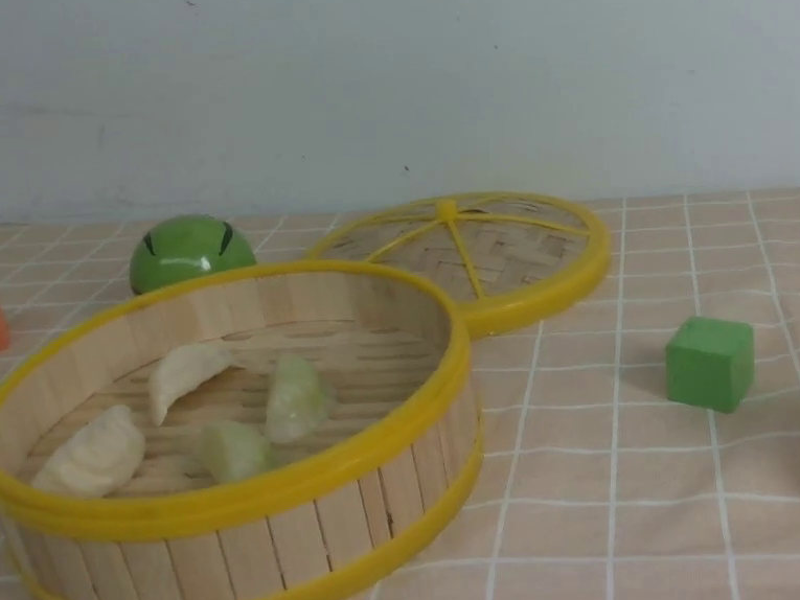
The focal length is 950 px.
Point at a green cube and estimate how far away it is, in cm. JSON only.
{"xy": [709, 363], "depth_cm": 47.4}
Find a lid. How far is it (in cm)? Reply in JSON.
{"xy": [469, 256], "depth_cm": 62.6}
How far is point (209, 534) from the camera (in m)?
0.36
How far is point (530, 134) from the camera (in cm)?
76.7
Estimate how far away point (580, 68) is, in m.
0.74
